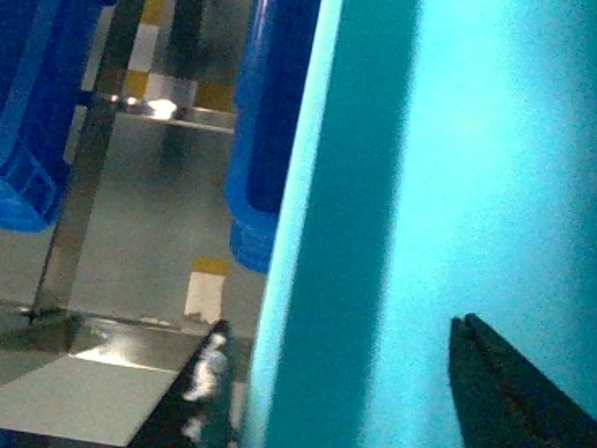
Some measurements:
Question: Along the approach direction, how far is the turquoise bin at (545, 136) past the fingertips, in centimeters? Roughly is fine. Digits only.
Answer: 12

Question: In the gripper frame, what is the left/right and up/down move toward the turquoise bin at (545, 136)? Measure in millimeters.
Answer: right by 78 / down by 24

